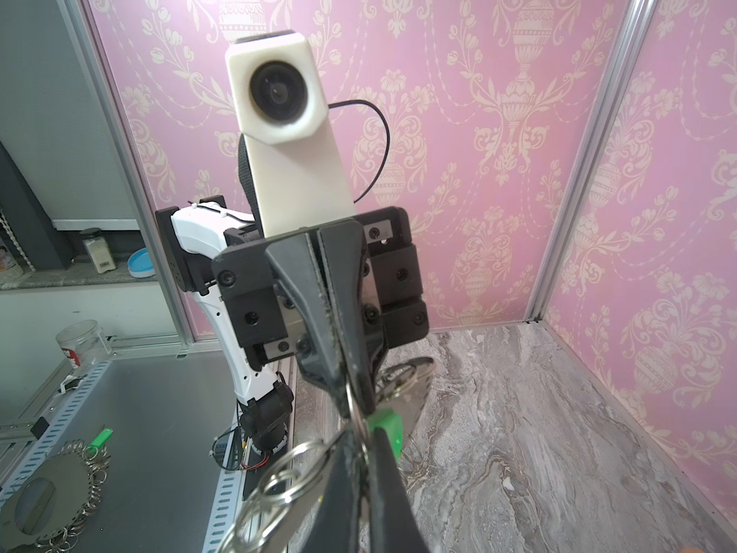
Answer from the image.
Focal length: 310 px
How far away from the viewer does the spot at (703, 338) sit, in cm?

56.5

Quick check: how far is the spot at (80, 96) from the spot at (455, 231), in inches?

35.8

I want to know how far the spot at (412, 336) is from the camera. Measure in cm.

17.2

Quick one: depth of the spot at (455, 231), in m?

0.817

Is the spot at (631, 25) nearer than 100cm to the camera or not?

yes

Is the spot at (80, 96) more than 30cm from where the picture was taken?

yes

